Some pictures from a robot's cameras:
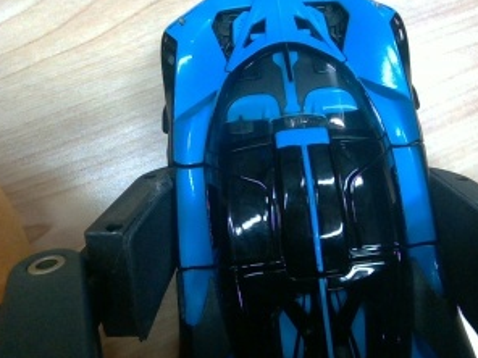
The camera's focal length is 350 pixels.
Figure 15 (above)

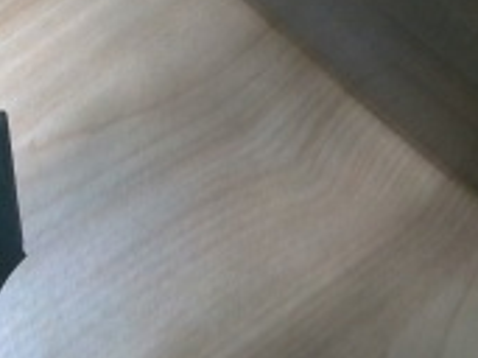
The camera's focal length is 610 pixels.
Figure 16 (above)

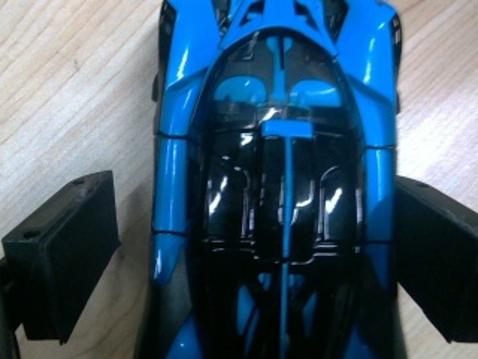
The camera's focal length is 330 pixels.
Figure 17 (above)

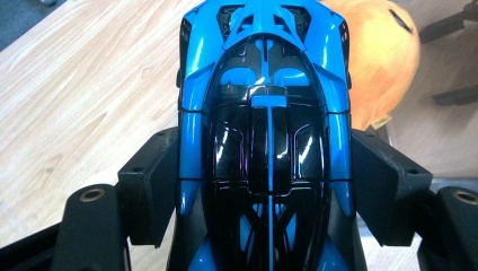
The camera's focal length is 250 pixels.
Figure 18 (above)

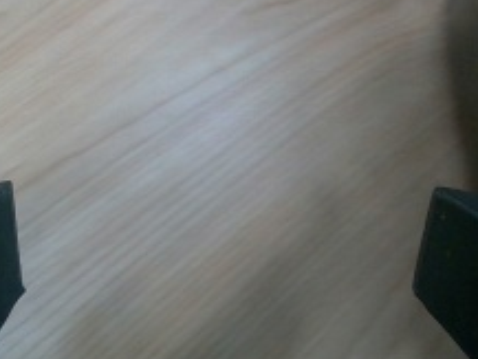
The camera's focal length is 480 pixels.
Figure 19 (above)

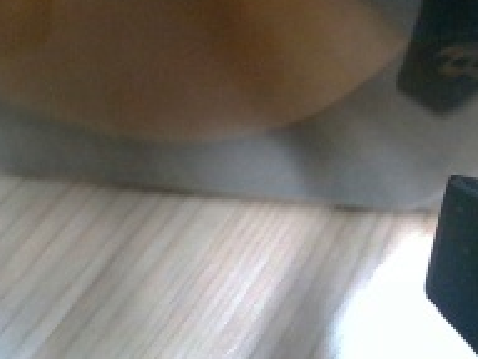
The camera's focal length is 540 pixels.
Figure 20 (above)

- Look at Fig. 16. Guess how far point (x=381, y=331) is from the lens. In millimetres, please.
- ~142 millimeters
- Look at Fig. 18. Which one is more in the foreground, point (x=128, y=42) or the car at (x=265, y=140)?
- the car at (x=265, y=140)
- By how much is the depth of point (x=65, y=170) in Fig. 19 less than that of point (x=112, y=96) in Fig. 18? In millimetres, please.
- 177 millimeters
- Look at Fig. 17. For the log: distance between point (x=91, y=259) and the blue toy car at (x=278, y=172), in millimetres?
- ~49 millimeters
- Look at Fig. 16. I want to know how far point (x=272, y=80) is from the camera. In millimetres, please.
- ~166 millimeters
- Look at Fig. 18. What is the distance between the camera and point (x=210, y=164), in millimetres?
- ~83 millimeters
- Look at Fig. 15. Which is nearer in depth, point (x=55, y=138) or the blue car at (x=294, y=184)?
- the blue car at (x=294, y=184)
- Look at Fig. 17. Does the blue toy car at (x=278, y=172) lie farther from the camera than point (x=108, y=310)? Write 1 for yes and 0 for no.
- 0
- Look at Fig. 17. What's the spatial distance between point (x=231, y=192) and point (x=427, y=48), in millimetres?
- ~97 millimeters
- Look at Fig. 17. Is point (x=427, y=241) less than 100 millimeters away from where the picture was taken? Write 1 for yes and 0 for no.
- 1
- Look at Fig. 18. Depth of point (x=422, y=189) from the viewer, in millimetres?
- ~68 millimeters
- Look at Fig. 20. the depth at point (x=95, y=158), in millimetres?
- ~136 millimeters
